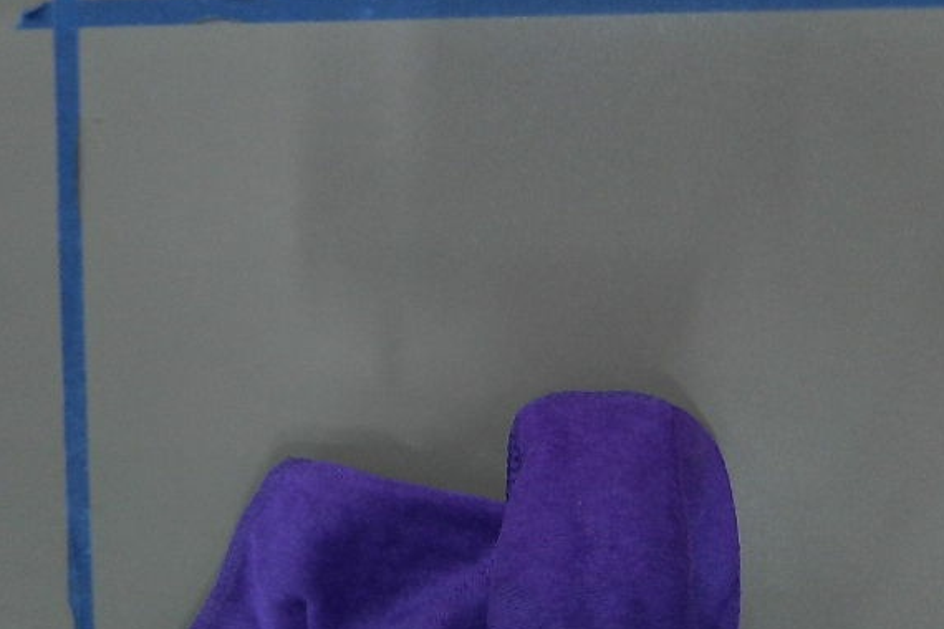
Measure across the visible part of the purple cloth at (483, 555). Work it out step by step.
Actual size: about 17.6 cm
Opposite edges: (227, 555), (737, 555)
Size in pixels = 737 - 227 = 510 px
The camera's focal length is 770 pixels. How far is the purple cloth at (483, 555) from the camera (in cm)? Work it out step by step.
Depth = focal length * actual size / size in pixels = 770 * 17.6 / 510 = 26.6 cm
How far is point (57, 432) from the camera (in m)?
0.29
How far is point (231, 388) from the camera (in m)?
0.28
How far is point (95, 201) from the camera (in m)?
0.28
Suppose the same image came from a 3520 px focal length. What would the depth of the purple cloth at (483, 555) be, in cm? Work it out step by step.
Depth = focal length * actual size / size in pixels = 3520 * 17.6 / 510 = 121.5 cm
